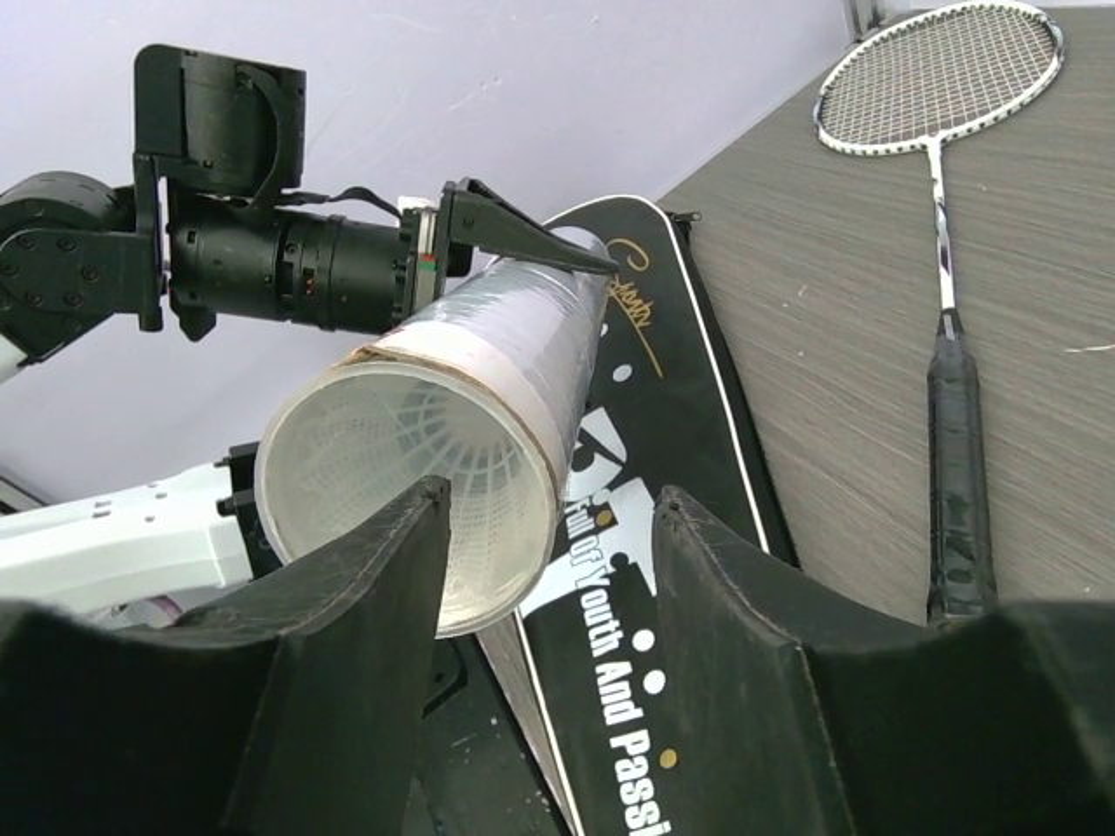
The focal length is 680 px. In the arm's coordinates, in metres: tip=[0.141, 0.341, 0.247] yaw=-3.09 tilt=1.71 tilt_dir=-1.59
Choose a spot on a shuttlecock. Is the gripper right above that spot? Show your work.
Shuttlecock: pixel (436, 425)
Spot straight below the gripper: (547, 499)
Error right in the picture: about -0.034 m
Error up in the picture: about 0.040 m
Picture right, in the arm's axes = (cos(yaw), sin(yaw)) = (cos(-3.09), sin(-3.09)) = (-0.999, -0.052)
Picture up, in the arm's axes = (-sin(yaw), cos(yaw)) = (0.052, -0.999)
Move = error right * picture right + error up * picture up = -0.034 * (-0.999, -0.052) + 0.040 * (0.052, -0.999) = (0.036, -0.038) m
Target = tip + move = (0.141, 0.341) + (0.036, -0.038) = (0.177, 0.303) m
Length of the move = sqrt(0.036^2 + (-0.038)^2) = 0.052 m
Lined up (within 0.02 m)? 0.052 >= 0.02, so no
